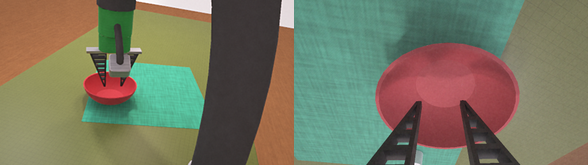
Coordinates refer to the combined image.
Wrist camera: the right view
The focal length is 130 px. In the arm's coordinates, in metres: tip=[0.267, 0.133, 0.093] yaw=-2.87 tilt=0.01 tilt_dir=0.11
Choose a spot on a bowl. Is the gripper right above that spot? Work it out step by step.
Bowl: at (445, 90)
Spot straight below the gripper: (441, 80)
Offset right in the image ~ 0.005 m
Offset up in the image ~ -0.014 m
Image right, in the arm's axes = (cos(yaw), sin(yaw)) = (cos(-2.87), sin(-2.87)) = (-0.963, -0.268)
Image up, in the arm's axes = (-sin(yaw), cos(yaw)) = (0.268, -0.963)
Move = offset right * image right + offset up * image up = 0.005 * (-0.963, -0.268) + (-0.014) * (0.268, -0.963) = (-0.009, 0.012) m
New position = tip + move = (0.267, 0.133) + (-0.009, 0.012) = (0.258, 0.145) m
Length of the move = sqrt((-0.009)**2 + 0.012**2) = 0.015 m
Lined up (within 0.02 m)? 0.015 < 0.02, so yes
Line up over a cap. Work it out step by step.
Cap: at (418, 160)
Spot straight below the gripper: (441, 80)
Offset right in the image ~ -0.040 m
Offset up in the image ~ -0.150 m
Image right, in the arm's axes = (cos(yaw), sin(yaw)) = (cos(-2.87), sin(-2.87)) = (-0.963, -0.268)
Image up, in the arm's axes = (-sin(yaw), cos(yaw)) = (0.268, -0.963)
Move = offset right * image right + offset up * image up = -0.040 * (-0.963, -0.268) + (-0.150) * (0.268, -0.963) = (-0.002, 0.155) m
New position = tip + move = (0.267, 0.133) + (-0.002, 0.155) = (0.265, 0.288) m
Length of the move = sqrt((-0.002)**2 + 0.155**2) = 0.155 m
Lined up before moving (within 0.02 m)? 0.155 >= 0.02, so no
